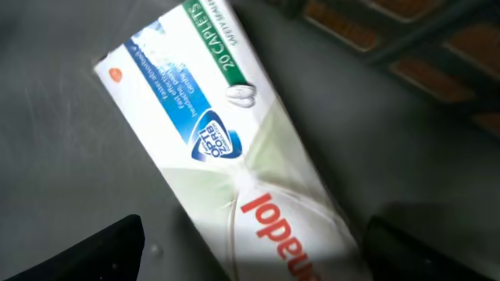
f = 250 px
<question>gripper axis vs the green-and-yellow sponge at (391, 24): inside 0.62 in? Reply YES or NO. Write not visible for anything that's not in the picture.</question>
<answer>not visible</answer>
